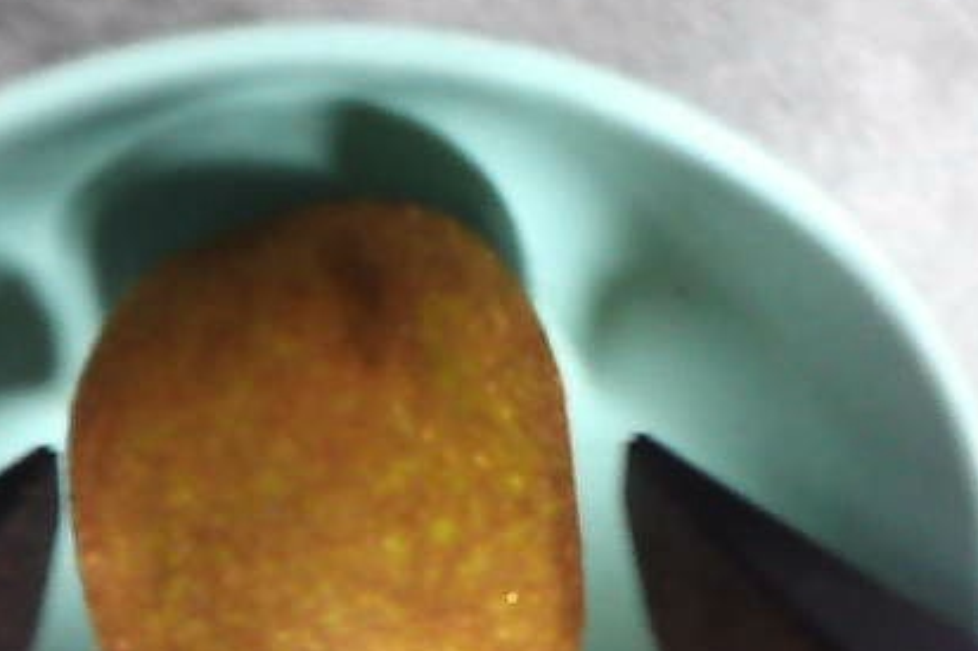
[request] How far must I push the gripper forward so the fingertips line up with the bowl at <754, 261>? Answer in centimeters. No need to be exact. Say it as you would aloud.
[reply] One centimetre.
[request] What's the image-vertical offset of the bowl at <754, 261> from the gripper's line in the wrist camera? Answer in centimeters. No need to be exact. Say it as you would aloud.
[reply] Up two centimetres.
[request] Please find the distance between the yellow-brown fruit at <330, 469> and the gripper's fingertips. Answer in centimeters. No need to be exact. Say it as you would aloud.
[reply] Three centimetres.
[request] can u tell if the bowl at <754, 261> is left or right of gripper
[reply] Right.
